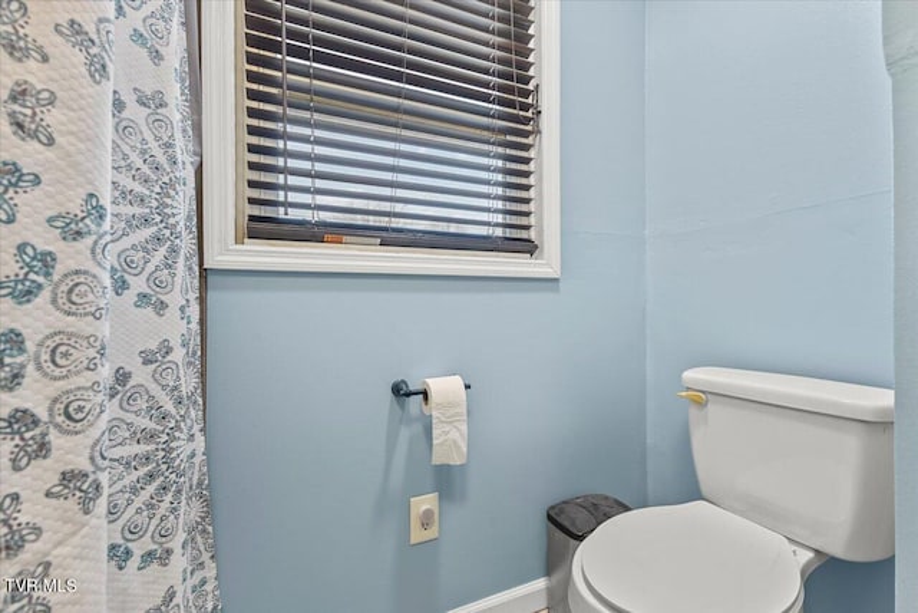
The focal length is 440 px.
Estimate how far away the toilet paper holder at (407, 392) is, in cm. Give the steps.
Edge pixels: (391, 386), (470, 389)
Actual size: about 19.8 cm
Apparent size = sqrt((470 - 391)^2 + (389 - 386)^2) = 79 px
Depth = focal length * actual size / apparent size = 440 * 19.8 / 79 = 110.3 cm
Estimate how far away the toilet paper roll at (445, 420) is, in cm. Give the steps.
Edge pixels: (445, 375), (446, 464)
Actual size: about 21.6 cm
Apparent size = sqrt((446 - 445)^2 + (464 - 375)^2) = 89 px
Depth = focal length * actual size / apparent size = 440 * 21.6 / 89 = 106.8 cm
